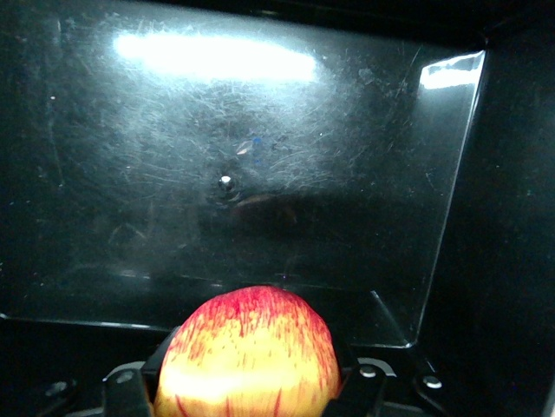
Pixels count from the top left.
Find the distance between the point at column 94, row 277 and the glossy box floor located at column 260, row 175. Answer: 13.3 cm
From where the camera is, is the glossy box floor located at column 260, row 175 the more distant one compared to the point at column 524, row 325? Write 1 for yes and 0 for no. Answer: 1
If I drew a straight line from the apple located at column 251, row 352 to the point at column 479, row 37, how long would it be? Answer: 21.9 cm
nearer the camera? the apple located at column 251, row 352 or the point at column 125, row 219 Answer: The apple located at column 251, row 352
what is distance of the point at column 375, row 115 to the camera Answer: 21.0 cm
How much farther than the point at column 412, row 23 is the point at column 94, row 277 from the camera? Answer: 3.0 cm
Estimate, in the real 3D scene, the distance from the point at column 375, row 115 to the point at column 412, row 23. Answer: 5.5 cm
